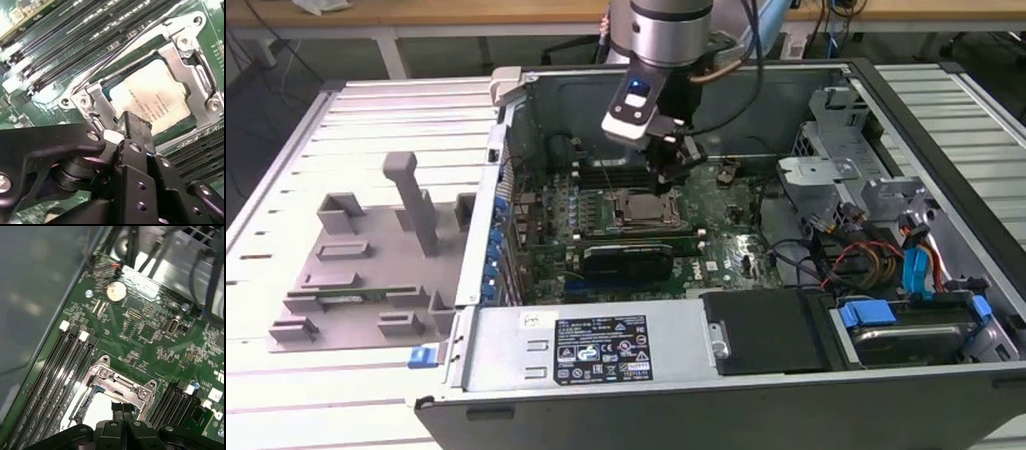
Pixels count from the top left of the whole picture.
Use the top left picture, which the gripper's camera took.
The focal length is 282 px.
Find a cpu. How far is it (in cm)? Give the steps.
Location: (159, 98)
Edges: (133, 72), (168, 129)
Apparent size = sqrt((168 - 133)^2 + (129 - 72)^2) = 67 px
Physical size ≈ 4.5 cm
Depth = focal length * physical size / apparent size = 282 * 4.5 / 67 = 18.9 cm
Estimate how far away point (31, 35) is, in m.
0.16
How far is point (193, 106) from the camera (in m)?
0.18
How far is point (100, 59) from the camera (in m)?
0.17
